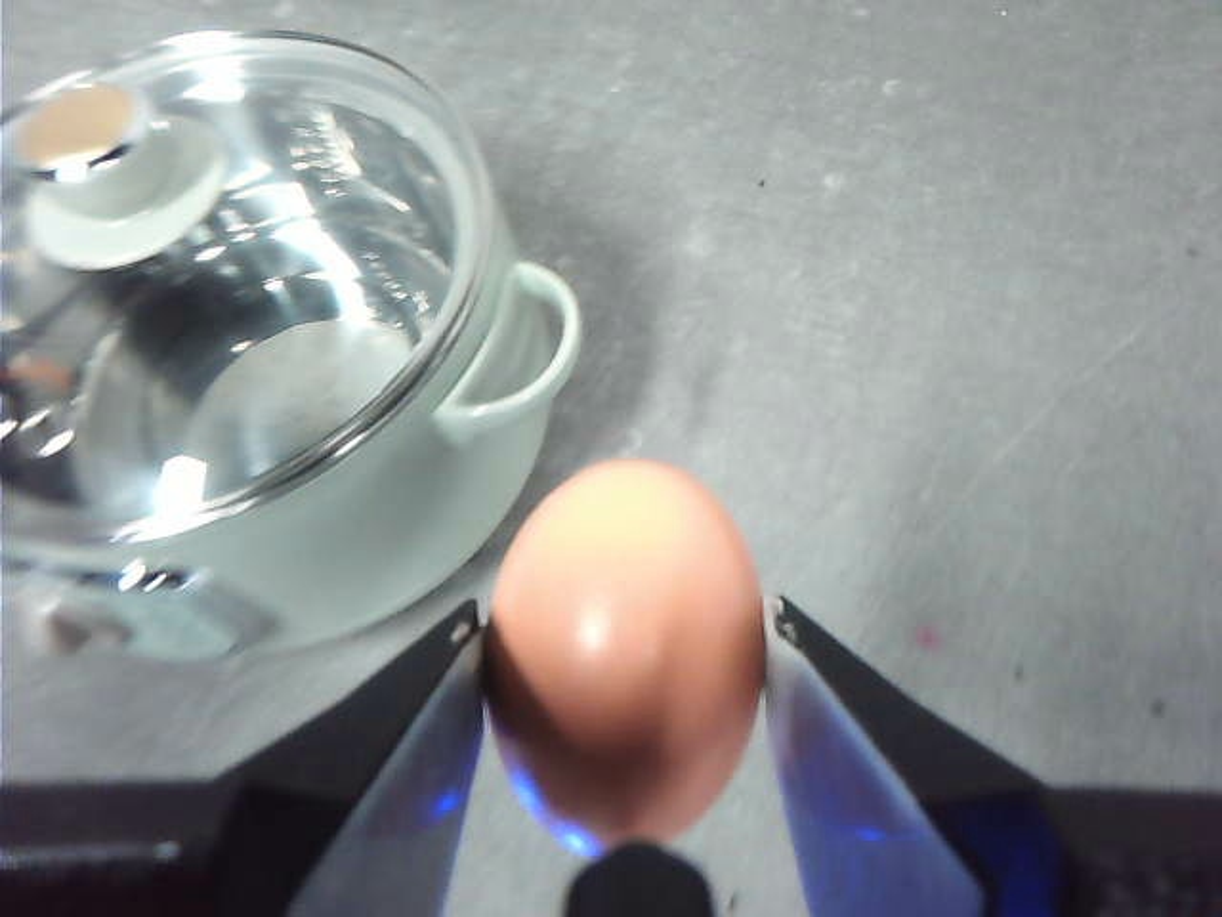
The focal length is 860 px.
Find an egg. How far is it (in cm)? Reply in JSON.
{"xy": [625, 625], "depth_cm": 10.8}
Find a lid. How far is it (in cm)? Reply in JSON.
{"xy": [243, 253], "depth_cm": 42.0}
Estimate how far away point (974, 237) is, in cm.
46.5
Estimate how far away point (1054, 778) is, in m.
0.337
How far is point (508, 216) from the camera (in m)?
0.502
